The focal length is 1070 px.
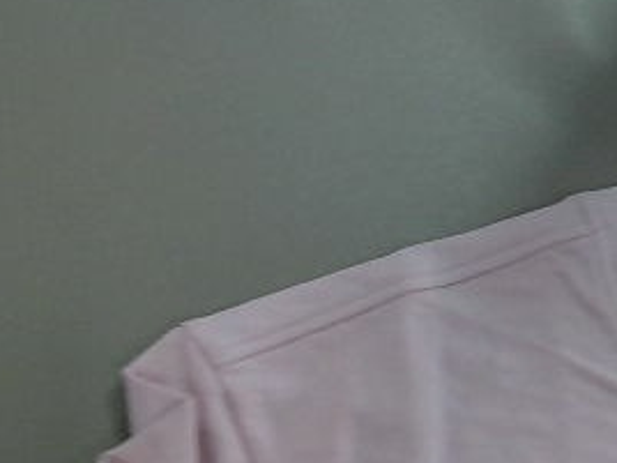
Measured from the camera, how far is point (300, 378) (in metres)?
0.300

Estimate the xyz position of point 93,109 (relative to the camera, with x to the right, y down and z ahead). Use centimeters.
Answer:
(-6.7, -3.8, 33.4)

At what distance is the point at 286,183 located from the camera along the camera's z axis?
0.334 m

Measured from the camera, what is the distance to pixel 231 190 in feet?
1.078

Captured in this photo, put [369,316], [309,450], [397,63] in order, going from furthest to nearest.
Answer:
[397,63], [369,316], [309,450]

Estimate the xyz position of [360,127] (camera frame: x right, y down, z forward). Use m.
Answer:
(0.016, -0.032, 0.350)

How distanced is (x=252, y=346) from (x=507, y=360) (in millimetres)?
74

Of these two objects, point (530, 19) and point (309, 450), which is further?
point (530, 19)

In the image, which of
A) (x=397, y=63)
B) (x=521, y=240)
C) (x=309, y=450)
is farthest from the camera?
(x=397, y=63)

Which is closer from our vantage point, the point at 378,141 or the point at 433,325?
the point at 433,325

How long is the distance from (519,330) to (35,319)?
14.0 centimetres

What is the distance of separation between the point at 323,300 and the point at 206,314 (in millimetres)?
35

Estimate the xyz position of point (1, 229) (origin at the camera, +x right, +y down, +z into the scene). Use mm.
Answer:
(-89, -1, 306)

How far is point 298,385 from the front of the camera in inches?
11.77

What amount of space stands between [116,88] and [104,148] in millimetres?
23

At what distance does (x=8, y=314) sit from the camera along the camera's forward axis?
0.961 feet

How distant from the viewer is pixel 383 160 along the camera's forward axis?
34.5 centimetres

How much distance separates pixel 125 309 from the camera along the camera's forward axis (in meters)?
0.301

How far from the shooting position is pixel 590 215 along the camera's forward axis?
0.345m

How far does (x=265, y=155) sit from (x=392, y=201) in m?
0.041

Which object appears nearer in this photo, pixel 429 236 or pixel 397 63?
pixel 429 236

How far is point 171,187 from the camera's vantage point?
325mm

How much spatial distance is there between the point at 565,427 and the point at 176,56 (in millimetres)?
165
